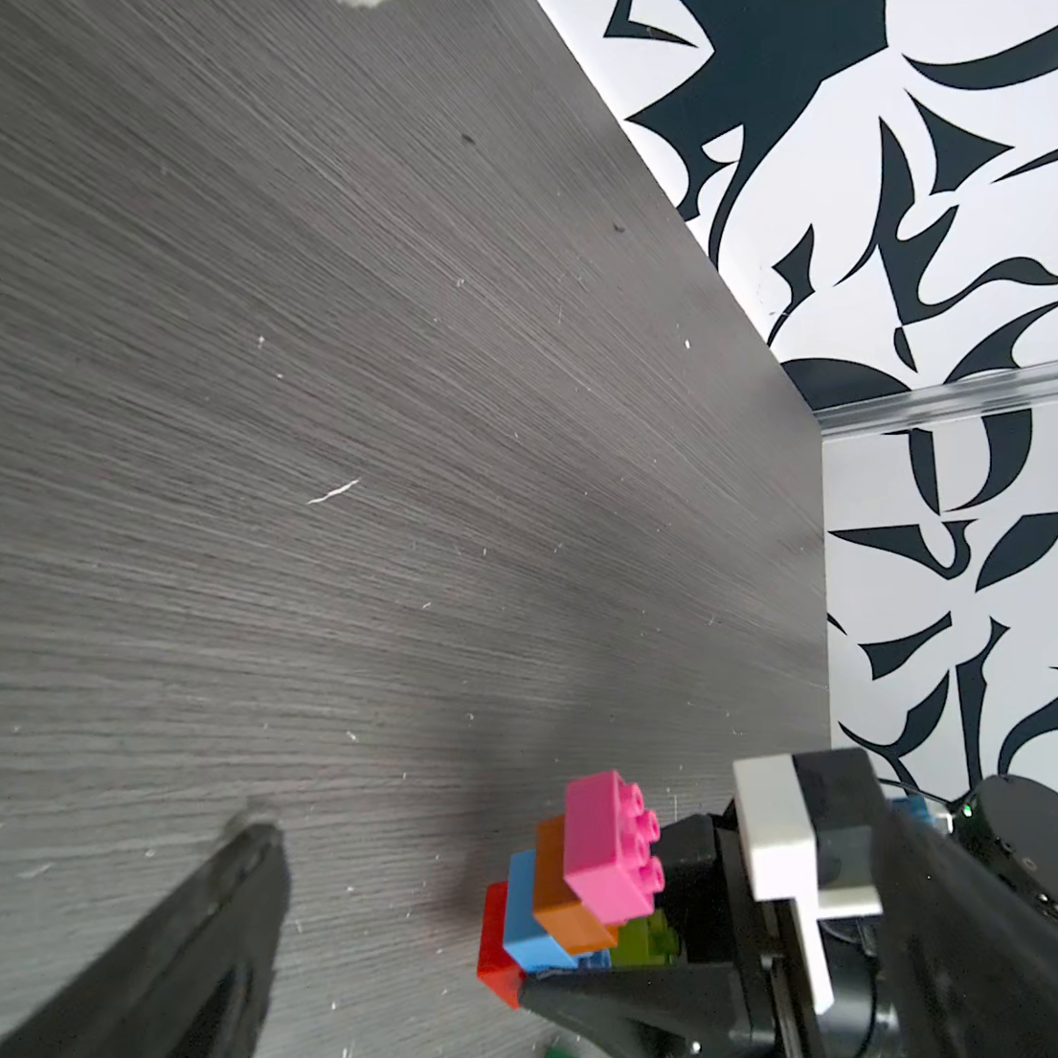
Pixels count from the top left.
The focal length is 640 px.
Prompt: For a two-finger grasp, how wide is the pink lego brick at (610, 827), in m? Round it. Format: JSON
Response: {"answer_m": 0.03}

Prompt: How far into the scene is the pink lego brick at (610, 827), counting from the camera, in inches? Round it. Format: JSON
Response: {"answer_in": 8}

